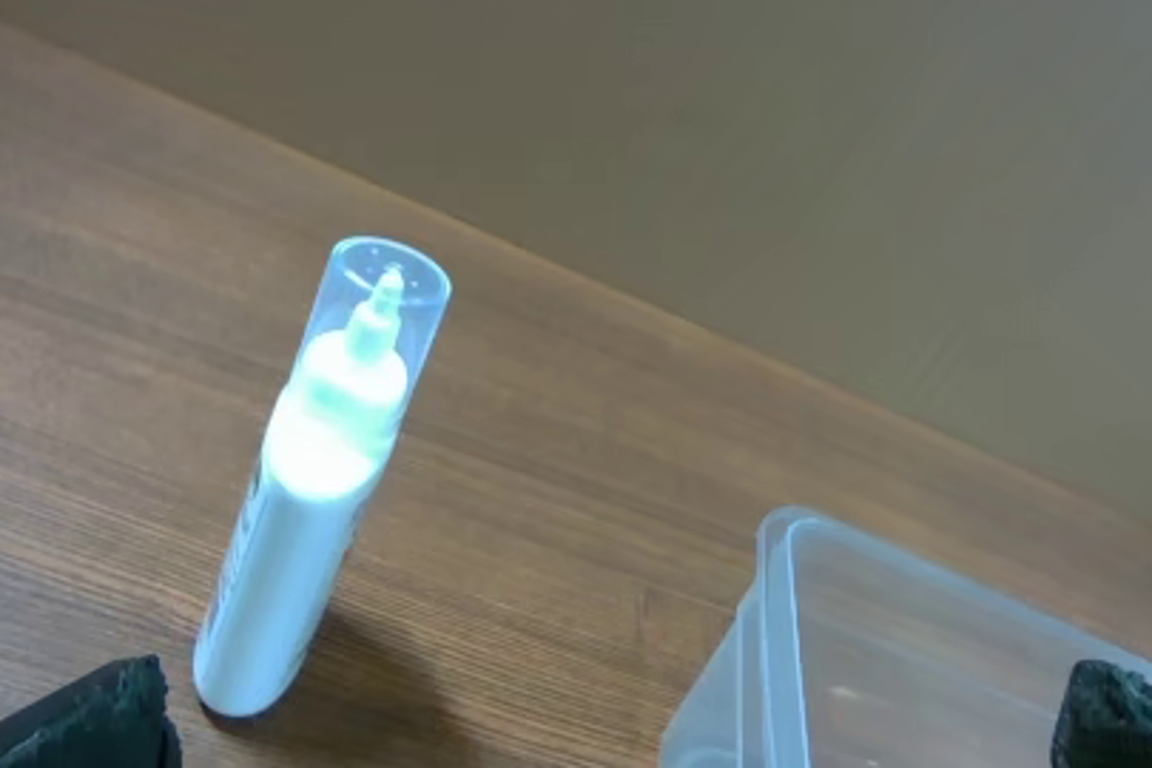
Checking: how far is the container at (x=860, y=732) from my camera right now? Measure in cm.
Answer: Somewhere near 32.0 cm.
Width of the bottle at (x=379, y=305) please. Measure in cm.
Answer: Best guess: 2.6 cm.
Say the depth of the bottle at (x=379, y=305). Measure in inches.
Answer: The camera is 8.7 in from the bottle at (x=379, y=305).
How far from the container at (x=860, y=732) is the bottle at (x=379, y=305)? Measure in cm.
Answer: Straight line: 22.2 cm.
